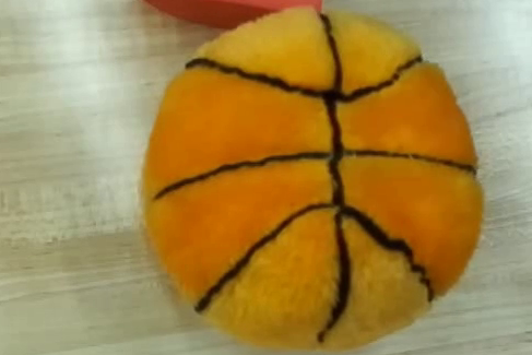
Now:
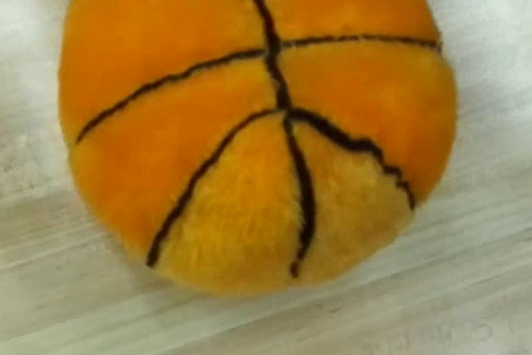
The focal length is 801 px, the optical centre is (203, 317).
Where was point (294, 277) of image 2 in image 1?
[320, 343]
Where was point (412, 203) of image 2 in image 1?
[430, 297]
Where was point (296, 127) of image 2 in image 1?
[345, 222]
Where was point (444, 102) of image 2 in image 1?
[471, 218]
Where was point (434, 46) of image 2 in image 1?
[470, 169]
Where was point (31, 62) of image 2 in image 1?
[123, 117]
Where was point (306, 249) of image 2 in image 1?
[335, 322]
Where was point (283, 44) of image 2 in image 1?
[346, 152]
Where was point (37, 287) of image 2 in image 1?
[92, 310]
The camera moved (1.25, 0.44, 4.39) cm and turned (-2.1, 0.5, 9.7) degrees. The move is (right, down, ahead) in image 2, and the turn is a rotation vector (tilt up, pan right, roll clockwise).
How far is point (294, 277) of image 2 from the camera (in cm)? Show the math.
Same point in image 1: (320, 343)
Lens distortion: small
Without the rotation = (320, 343) rotated by (2.1, -0.5, -9.7) degrees = (313, 294)
Parallax in x = 313 − 294 = 19 px
Pixels from centre = 313 − 203 = 110 px
Depth = (focal length × move right − pixels from centre × move ahead) / parallax = (801 × 1.25 − 110 × 4.39) / 19 = (1001.25 − 482.9) / 19 = 518.35 / 19 = 27.3 cm
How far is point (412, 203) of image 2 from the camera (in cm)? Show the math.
Same point in image 1: (430, 297)
Lens distortion: small
Without the rotation = (430, 297) rotated by (2.1, -0.5, -9.7) degrees = (414, 230)
Parallax in y = 230 − 203 = 27 px
Pixels from centre = 230 − 317 = -87 px
Depth = (focal length × move down − pixels from centre × move ahead) / parallax = (801 × 0.44 − (-87) × 4.39) / 27 = (352.44 − (-381.93)) / 27 = 734.37 / 27 = 27.2 cm
